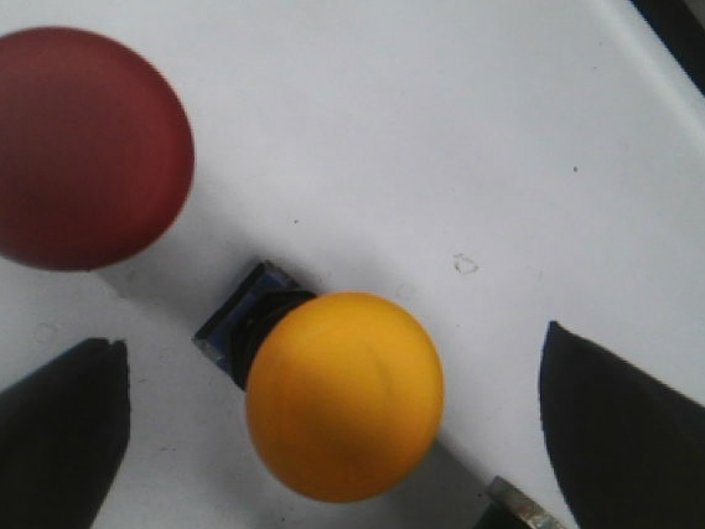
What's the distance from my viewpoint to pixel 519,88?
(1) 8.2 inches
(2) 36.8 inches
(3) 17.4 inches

(1)

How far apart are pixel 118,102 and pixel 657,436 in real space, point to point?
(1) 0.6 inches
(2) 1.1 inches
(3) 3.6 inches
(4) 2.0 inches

(3)

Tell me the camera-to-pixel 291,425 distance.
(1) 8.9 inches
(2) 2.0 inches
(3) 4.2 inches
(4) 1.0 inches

(3)

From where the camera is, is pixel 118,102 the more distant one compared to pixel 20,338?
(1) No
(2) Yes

(1)

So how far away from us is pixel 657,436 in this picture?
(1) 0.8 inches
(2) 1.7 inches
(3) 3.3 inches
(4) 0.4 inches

(3)

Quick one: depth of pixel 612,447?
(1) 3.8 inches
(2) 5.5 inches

(1)

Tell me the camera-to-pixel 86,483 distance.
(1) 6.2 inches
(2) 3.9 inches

(2)

